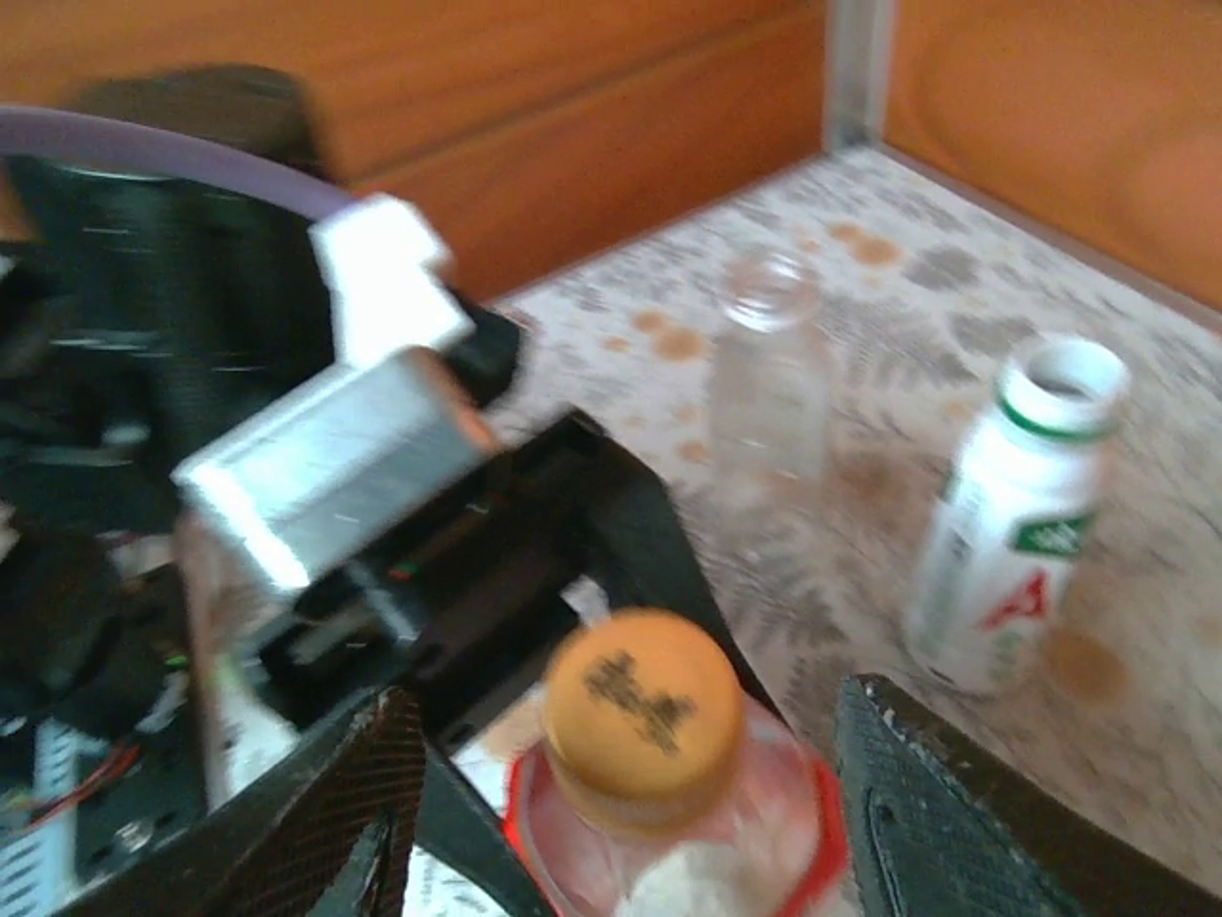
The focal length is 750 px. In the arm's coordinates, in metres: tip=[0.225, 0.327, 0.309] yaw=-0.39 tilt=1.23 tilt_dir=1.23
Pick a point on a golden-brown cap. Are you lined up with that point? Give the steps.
Golden-brown cap: pixel (642, 705)
Where the gripper would land if lowered straight down: (633, 728)
Gap right in the picture: about 0.001 m
Gap up in the picture: about 0.003 m
Picture right, in the arm's axes = (cos(yaw), sin(yaw)) = (cos(-0.39), sin(-0.39)) = (0.925, -0.380)
Picture up, in the arm's axes = (-sin(yaw), cos(yaw)) = (0.380, 0.925)
Move = gap right * picture right + gap up * picture up = 0.001 * (0.925, -0.380) + 0.003 * (0.380, 0.925) = (0.002, 0.002) m
New position = tip + move = (0.225, 0.327) + (0.002, 0.002) = (0.227, 0.329) m
Length of the move = sqrt(0.002^2 + 0.002^2) = 0.003 m
Lined up (within 0.02 m)? 0.003 < 0.02, so yes
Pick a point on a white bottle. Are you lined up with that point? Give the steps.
White bottle: pixel (1028, 478)
Where the gripper would land if lowered straight down: (633, 728)
Gap right in the picture: about 0.131 m
Gap up in the picture: about 0.140 m
Picture right, in the arm's axes = (cos(yaw), sin(yaw)) = (cos(-0.39), sin(-0.39)) = (0.925, -0.380)
Picture up, in the arm's axes = (-sin(yaw), cos(yaw)) = (0.380, 0.925)
Move = gap right * picture right + gap up * picture up = 0.131 * (0.925, -0.380) + 0.140 * (0.380, 0.925) = (0.174, 0.080) m
New position = tip + move = (0.225, 0.327) + (0.174, 0.080) = (0.399, 0.407) m
Length of the move = sqrt(0.174^2 + 0.080^2) = 0.192 m
Lined up (within 0.02 m)? 0.192 >= 0.02, so no
